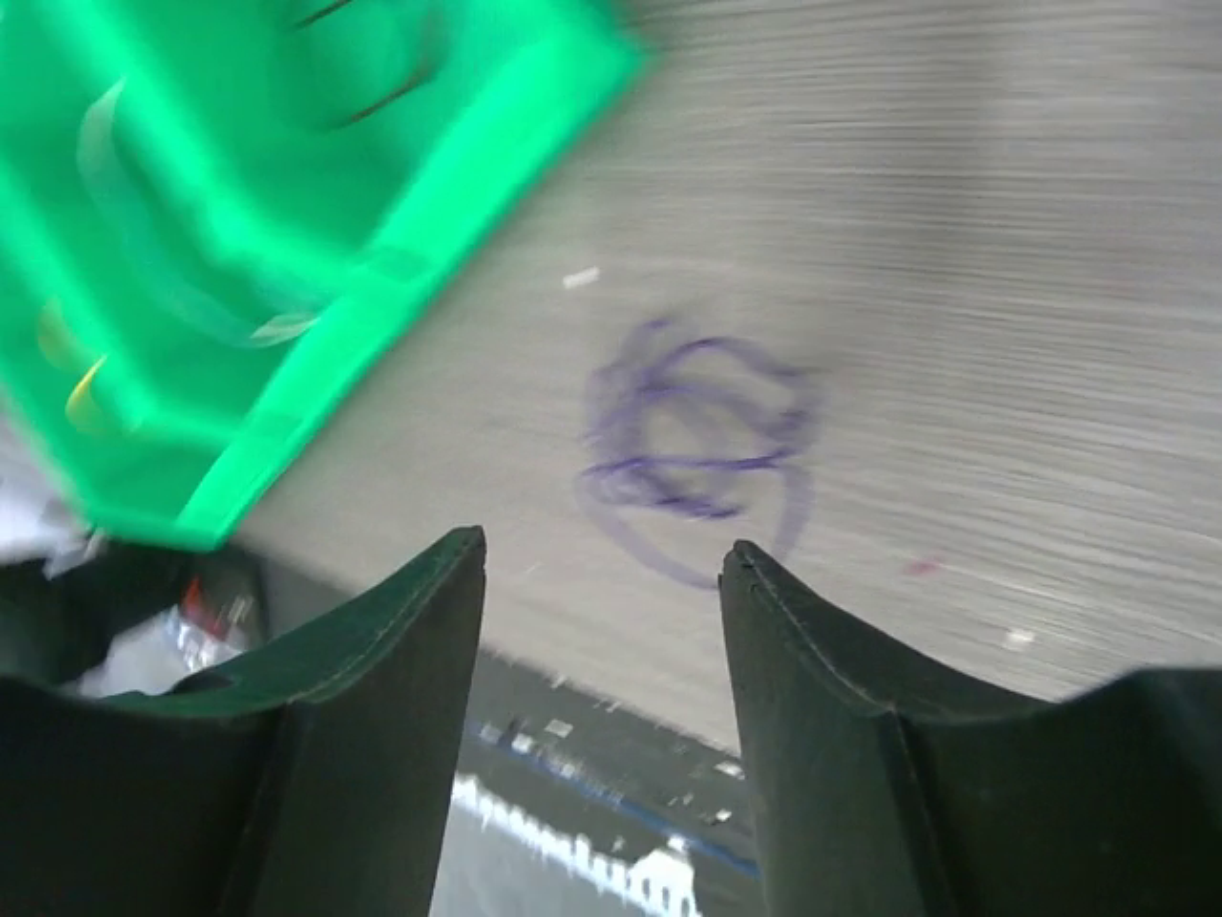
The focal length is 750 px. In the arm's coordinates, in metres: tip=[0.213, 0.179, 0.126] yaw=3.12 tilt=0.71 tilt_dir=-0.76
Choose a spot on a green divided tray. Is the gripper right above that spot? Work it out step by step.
Green divided tray: at (201, 205)
Going straight down, the gripper lands at: (797, 392)
Error right in the picture ≈ -0.167 m
Error up in the picture ≈ 0.053 m
Picture right, in the arm's axes = (cos(yaw), sin(yaw)) = (cos(3.12), sin(3.12)) = (-1.000, 0.022)
Picture up, in the arm's axes = (-sin(yaw), cos(yaw)) = (-0.022, -1.000)
Move = error right · picture right + error up · picture up = -0.167 · (-1.000, 0.022) + 0.053 · (-0.022, -1.000) = (0.166, -0.057) m
New position = tip + move = (0.213, 0.179) + (0.166, -0.057) = (0.379, 0.122) m
Distance to move = √(0.166² + (-0.057)²) = 0.176 m
Lined up (within 0.02 m)? 0.176 ≥ 0.02, so no
